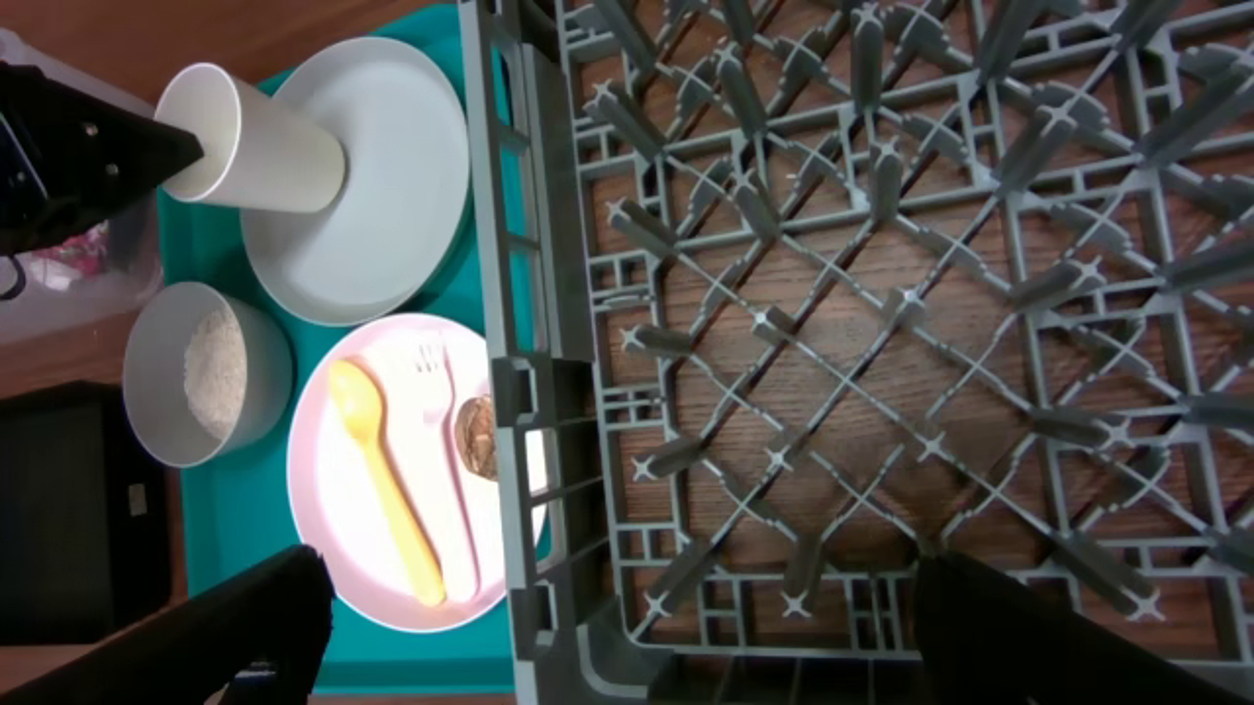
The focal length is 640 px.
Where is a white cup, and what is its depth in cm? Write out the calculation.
Pixel: (267, 167)
Endpoints: (243, 207), (255, 88)
Span in the image = √((255 - 243)² + (207 - 88)²) = 120 px
Physical span ≈ 6.9 cm
Depth = focal length × physical span / span in the image = 640 × 6.9 / 120 = 36.8 cm
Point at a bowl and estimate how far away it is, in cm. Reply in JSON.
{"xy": [171, 433], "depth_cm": 43.5}
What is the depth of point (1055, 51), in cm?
27.3
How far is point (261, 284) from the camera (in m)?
0.45
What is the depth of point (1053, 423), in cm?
25.9
